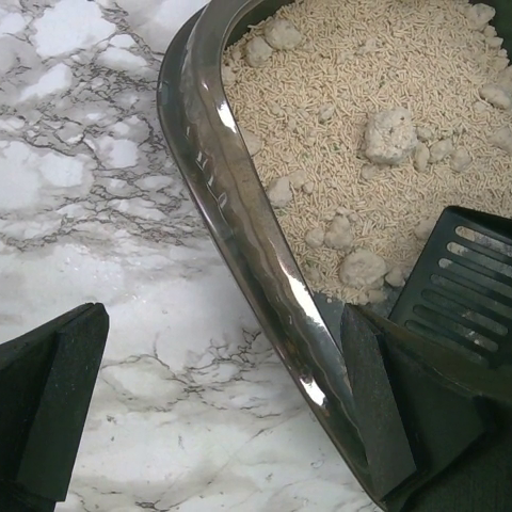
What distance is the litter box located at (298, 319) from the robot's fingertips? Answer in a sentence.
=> The gap is 3.0 inches.
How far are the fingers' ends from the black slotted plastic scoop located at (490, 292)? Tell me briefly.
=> 7.1 inches from the fingertips.
